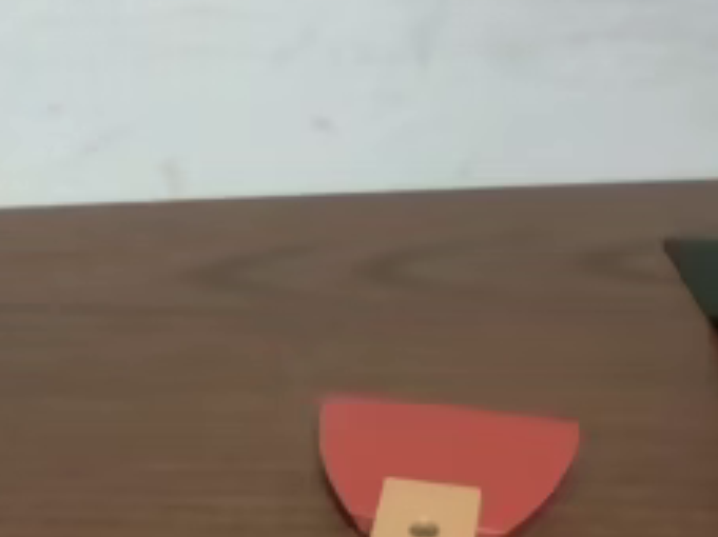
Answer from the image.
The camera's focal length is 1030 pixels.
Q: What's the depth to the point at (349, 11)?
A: 58.1 cm.
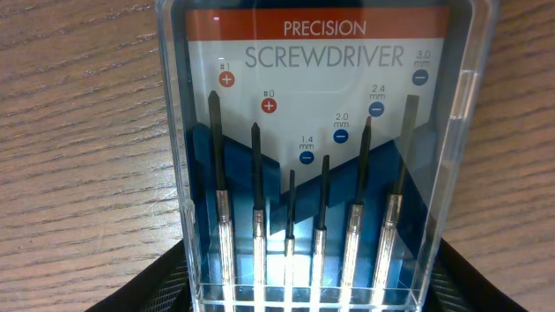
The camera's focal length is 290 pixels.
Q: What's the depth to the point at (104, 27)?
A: 7.8 cm.
